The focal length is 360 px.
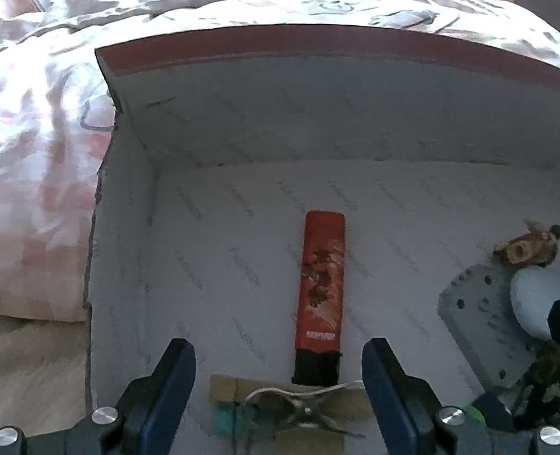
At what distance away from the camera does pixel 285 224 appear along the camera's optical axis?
0.181 m

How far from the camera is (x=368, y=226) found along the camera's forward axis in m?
0.182

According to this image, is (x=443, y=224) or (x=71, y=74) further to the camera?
(x=71, y=74)

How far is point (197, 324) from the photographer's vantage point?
15.9 cm

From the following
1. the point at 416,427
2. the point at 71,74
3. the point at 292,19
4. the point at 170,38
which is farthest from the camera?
the point at 292,19

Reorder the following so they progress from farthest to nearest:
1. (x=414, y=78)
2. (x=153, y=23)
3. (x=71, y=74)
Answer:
(x=153, y=23) > (x=71, y=74) > (x=414, y=78)

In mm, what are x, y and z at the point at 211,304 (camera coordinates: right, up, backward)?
(-32, -36, -163)

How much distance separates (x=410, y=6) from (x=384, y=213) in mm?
265

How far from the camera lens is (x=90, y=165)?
18.1 centimetres

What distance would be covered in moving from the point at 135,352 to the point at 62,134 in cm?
14.5

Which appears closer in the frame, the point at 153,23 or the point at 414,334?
the point at 414,334

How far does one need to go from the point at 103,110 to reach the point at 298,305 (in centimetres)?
16.5

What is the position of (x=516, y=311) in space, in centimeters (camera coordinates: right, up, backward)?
(11.7, -3.9, -14.6)

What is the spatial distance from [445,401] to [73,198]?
22.0cm

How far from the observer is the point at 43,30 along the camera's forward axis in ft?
1.099

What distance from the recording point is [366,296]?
16.7cm

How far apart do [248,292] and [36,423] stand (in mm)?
141

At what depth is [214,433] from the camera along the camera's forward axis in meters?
0.137

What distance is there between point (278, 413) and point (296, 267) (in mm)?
69

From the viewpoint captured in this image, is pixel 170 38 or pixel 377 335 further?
pixel 377 335

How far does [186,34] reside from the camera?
115mm

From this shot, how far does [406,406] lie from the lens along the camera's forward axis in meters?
0.078

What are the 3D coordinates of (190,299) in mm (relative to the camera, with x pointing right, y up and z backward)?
(-42, -34, -164)
